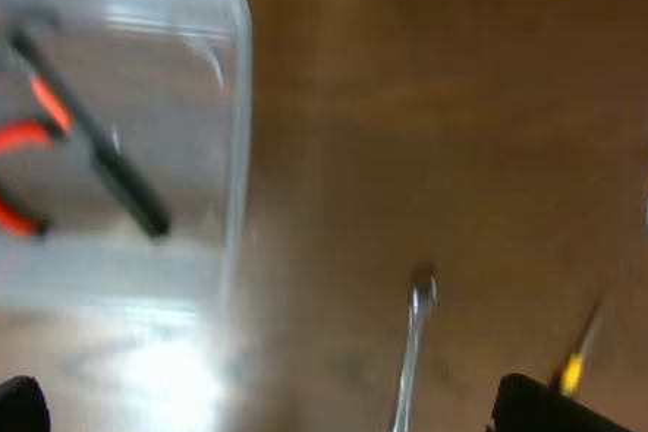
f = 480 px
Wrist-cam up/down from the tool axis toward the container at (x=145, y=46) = up
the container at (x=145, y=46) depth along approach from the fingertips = 29.2 cm
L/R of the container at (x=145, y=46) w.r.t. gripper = left
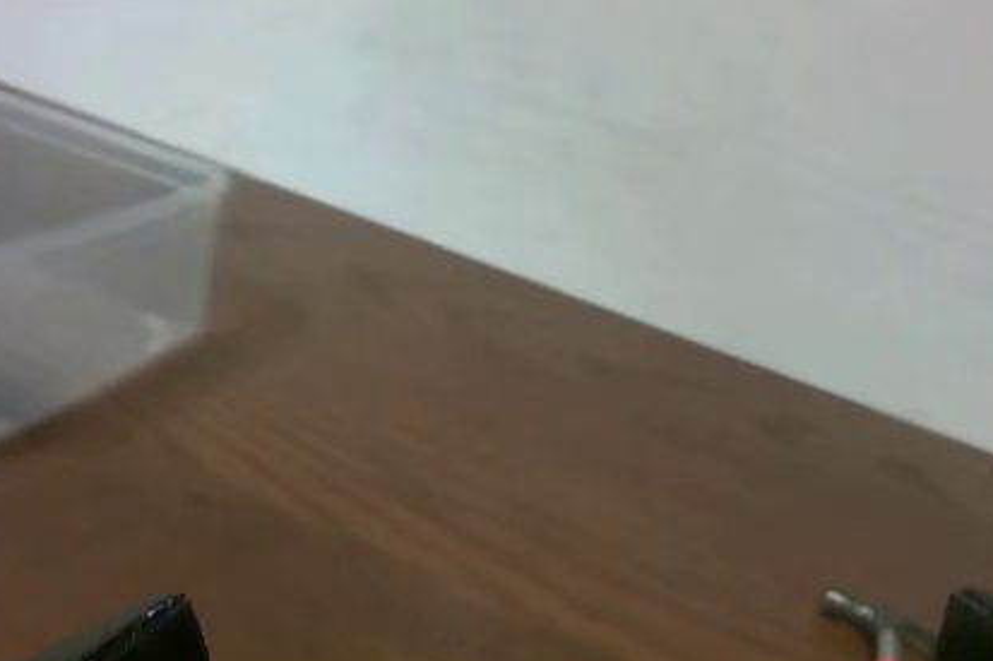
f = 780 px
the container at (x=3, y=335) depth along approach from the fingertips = 22.4 cm
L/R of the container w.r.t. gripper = left
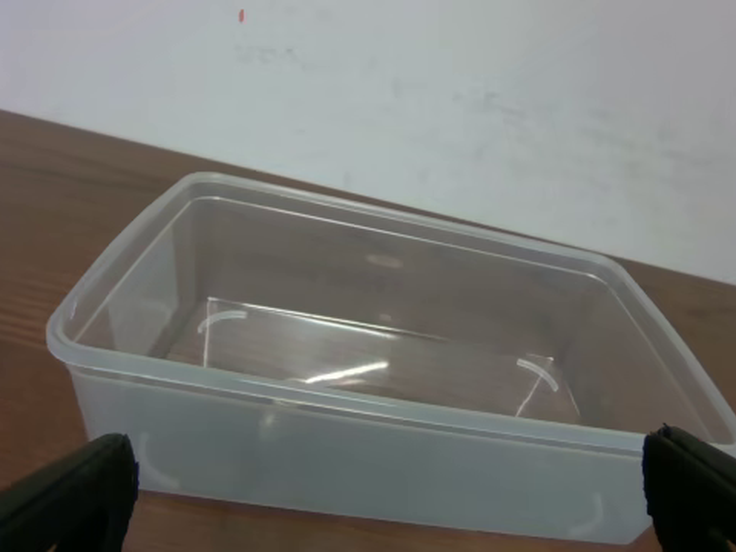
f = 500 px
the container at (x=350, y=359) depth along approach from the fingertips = 23.0 cm
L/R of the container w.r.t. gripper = left
